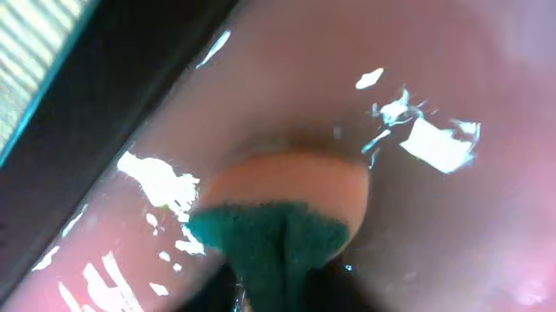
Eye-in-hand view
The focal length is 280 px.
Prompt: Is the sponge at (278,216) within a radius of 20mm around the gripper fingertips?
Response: no

